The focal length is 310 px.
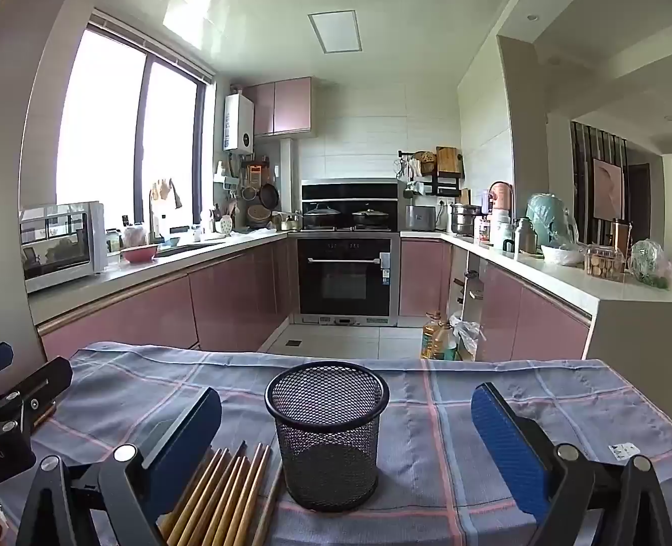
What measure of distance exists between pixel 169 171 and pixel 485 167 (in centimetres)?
230.8

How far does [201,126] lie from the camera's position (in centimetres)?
219.5

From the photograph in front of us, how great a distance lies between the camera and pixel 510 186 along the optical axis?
1.55 metres

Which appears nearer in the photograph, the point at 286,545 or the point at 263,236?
the point at 286,545

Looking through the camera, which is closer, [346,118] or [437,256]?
[437,256]

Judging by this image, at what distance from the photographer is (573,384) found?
0.32m

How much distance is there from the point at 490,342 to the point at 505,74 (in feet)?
5.25

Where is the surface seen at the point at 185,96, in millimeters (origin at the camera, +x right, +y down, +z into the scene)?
(-1196, -1435, 1958)

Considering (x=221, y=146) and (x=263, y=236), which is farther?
(x=221, y=146)

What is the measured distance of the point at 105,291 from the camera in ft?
2.31

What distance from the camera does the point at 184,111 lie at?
1.99 meters

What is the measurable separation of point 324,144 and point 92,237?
2.44m

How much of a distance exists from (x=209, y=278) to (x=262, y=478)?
123.7 centimetres

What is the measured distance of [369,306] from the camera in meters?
2.50

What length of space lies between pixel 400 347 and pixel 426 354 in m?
0.27

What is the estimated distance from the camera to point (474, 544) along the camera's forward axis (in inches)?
5.26

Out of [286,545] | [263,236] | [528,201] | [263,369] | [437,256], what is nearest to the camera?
[286,545]

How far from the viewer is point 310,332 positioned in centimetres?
243.2

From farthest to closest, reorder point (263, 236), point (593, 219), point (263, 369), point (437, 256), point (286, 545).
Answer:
point (593, 219)
point (437, 256)
point (263, 236)
point (263, 369)
point (286, 545)

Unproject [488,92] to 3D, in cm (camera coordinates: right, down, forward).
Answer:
(105.4, -131.2, 171.5)

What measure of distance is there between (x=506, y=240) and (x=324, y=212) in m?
1.65

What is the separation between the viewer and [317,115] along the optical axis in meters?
2.78

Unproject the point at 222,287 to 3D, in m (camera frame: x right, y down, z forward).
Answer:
(-0.565, 0.062, 1.462)
